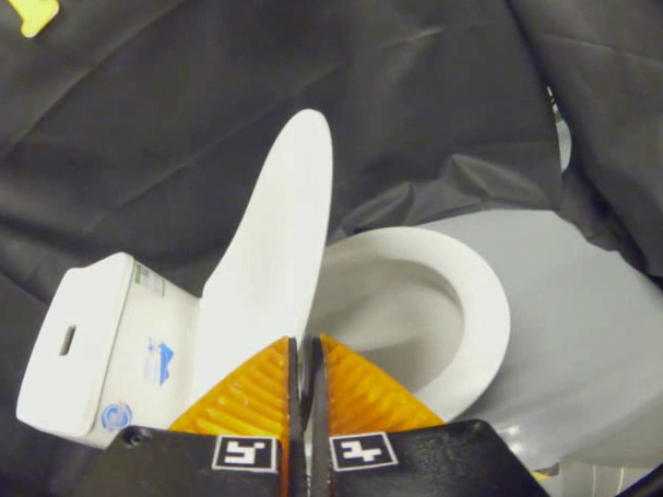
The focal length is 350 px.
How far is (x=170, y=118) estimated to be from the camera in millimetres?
747

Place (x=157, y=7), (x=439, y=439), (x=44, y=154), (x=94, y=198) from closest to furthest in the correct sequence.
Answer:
(x=439, y=439) < (x=157, y=7) < (x=44, y=154) < (x=94, y=198)

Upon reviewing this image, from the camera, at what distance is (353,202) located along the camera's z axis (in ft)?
3.46

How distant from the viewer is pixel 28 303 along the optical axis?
37.31 inches

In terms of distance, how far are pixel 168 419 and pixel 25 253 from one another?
109.5 centimetres

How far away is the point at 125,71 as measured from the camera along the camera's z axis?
61.3 centimetres

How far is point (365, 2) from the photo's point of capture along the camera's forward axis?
58.9 cm

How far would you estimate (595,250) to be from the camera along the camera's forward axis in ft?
2.41

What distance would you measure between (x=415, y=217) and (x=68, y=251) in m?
1.23

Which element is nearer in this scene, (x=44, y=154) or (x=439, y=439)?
(x=439, y=439)

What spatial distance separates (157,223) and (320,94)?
66.7cm

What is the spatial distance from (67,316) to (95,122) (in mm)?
590

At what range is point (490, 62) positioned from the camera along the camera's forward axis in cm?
65.4

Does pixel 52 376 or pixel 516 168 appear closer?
pixel 52 376

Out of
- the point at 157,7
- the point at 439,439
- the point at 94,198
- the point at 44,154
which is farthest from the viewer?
the point at 94,198

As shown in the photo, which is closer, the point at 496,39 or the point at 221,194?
the point at 496,39

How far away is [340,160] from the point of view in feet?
3.06

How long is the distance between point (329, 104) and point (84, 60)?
0.64 m

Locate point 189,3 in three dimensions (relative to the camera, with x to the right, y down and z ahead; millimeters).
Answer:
(-298, -588, 523)

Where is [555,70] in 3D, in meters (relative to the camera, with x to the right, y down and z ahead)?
(0.466, -0.380, 0.507)

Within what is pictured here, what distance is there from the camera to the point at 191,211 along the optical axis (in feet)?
3.25

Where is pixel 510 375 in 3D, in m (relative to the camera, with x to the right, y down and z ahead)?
(0.394, 0.334, 0.654)

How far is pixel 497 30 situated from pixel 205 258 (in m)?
1.17
